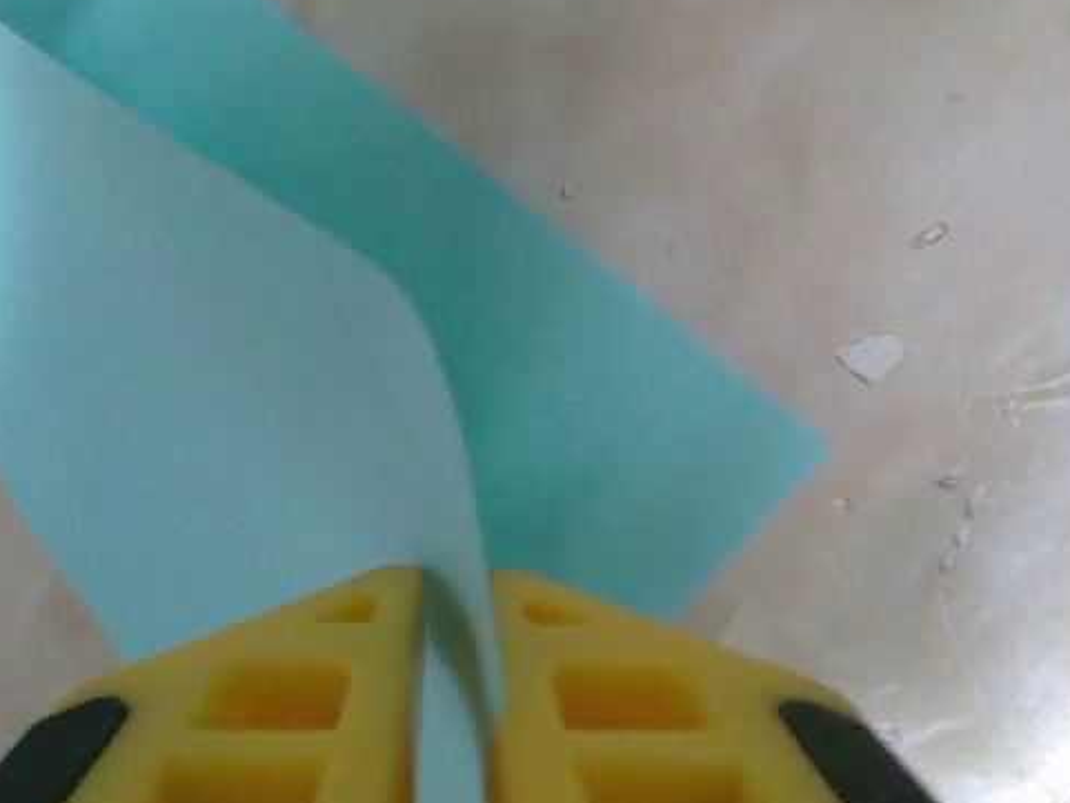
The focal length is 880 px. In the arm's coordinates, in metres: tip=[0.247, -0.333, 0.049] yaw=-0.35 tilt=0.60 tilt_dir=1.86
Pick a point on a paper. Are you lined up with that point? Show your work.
Paper: at (199, 390)
Spot straight below the gripper: (543, 531)
Offset right in the image ≈ -0.060 m
Offset up in the image ≈ 0.018 m
Image right, in the arm's axes = (cos(yaw), sin(yaw)) = (cos(-0.35), sin(-0.35)) = (0.939, -0.343)
Image up, in the arm's axes = (-sin(yaw), cos(yaw)) = (0.343, 0.939)
Move = offset right × image right + offset up × image up = -0.060 × (0.939, -0.343) + 0.018 × (0.343, 0.939) = (-0.050, 0.037) m
New position = tip + move = (0.247, -0.333) + (-0.050, 0.037) = (0.197, -0.296) m
Length of the move = √((-0.050)² + 0.037²) = 0.062 m
Lined up (within 0.02 m)? 0.062 ≥ 0.02, so no
